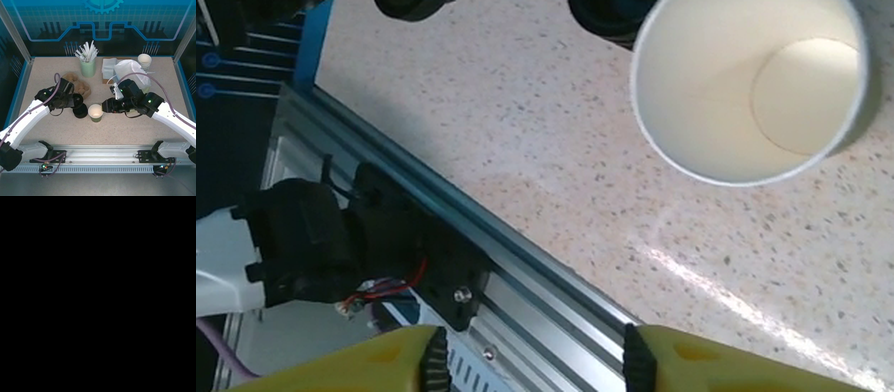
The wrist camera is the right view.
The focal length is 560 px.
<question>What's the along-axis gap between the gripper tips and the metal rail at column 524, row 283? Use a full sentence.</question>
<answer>Only counting the approach direction, the metal rail at column 524, row 283 is forward of the fingertip plane by 10.4 inches.</answer>
